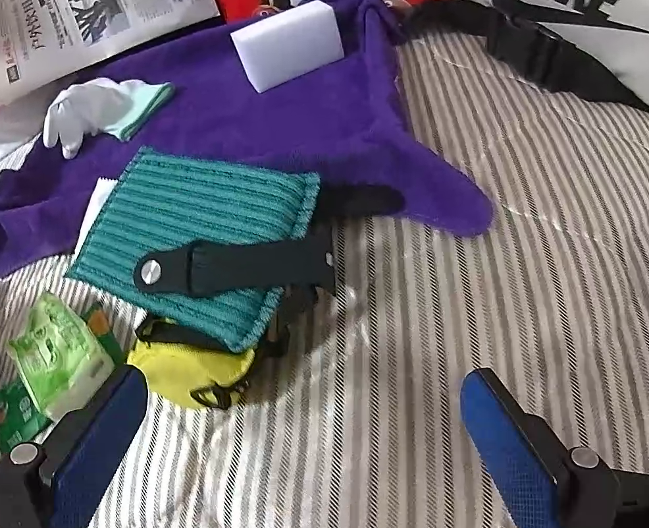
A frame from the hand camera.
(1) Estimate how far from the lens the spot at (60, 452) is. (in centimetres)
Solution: 6.4
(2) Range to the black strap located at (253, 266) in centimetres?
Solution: 17.2
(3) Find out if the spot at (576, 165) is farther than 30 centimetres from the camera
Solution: no
